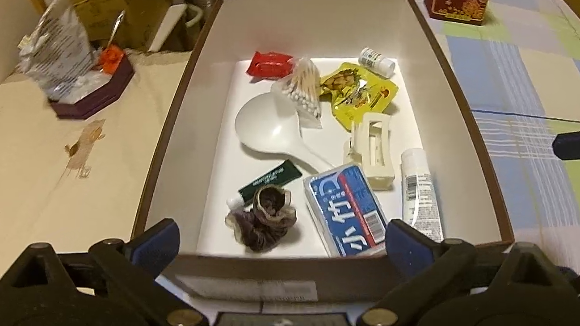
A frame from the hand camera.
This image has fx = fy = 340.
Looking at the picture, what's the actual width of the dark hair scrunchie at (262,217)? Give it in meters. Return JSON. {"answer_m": 0.06}
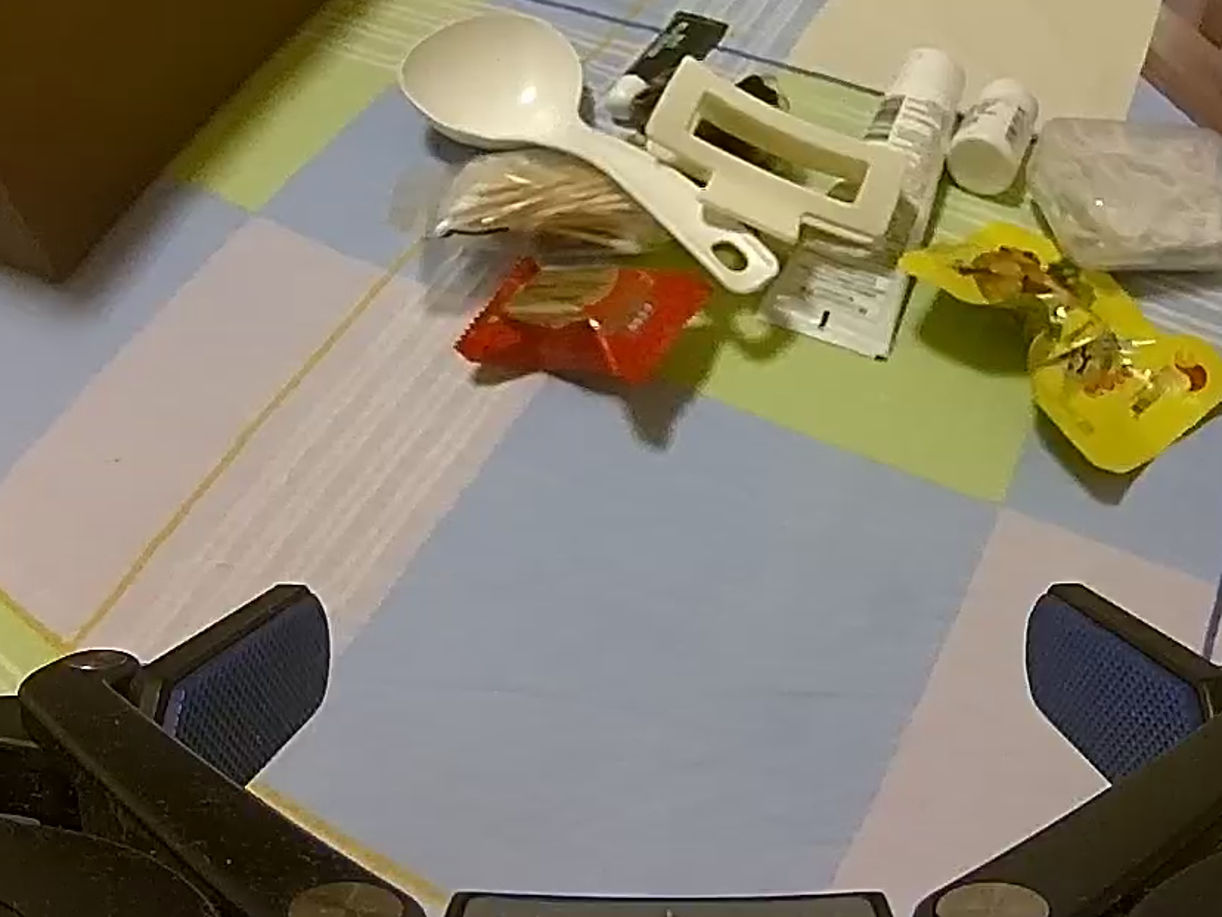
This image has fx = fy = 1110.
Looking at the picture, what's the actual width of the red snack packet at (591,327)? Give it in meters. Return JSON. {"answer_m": 0.03}
